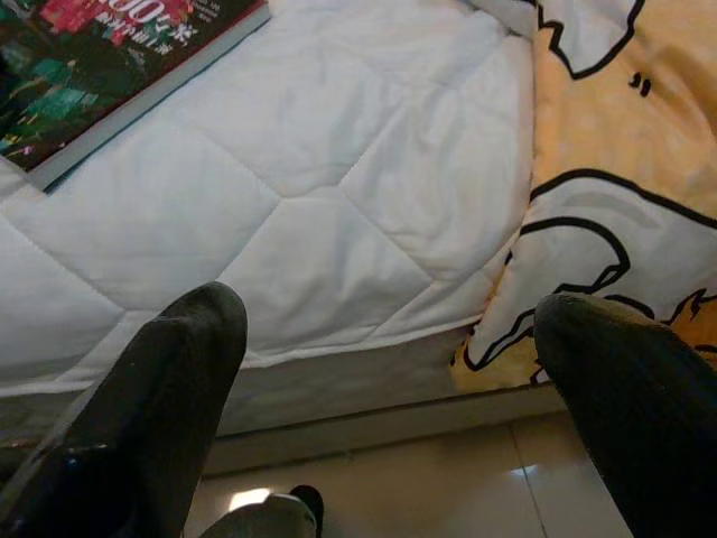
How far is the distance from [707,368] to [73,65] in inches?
13.46

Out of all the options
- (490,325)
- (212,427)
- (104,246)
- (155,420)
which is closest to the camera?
(155,420)

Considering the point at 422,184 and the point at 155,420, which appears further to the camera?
the point at 422,184

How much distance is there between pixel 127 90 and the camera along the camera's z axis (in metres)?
0.28

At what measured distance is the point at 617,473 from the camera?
76 millimetres

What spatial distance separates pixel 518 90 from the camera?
11.78 inches

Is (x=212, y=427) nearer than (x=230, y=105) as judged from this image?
Yes

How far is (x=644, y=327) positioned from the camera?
0.07 metres

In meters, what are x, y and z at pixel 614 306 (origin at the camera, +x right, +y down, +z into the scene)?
(0.049, 0.008, 0.086)

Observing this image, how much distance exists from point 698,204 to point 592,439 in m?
0.29

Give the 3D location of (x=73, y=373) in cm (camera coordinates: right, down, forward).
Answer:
(-18.3, 6.9, 29.1)

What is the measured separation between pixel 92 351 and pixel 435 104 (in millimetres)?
267

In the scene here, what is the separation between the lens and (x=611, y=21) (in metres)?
0.30

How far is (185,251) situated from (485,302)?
0.662 feet

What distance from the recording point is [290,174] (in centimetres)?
27.2

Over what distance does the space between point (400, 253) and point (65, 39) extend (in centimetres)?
25.4

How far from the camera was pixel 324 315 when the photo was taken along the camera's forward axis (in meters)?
0.30

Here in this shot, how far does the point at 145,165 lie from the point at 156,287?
7.1 centimetres

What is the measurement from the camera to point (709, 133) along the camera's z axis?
0.29m

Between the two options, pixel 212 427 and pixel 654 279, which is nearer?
pixel 212 427

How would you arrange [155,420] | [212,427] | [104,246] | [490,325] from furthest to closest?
[490,325], [104,246], [212,427], [155,420]

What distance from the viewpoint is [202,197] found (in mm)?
263

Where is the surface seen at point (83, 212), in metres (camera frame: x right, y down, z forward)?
(-0.155, -0.031, 0.255)
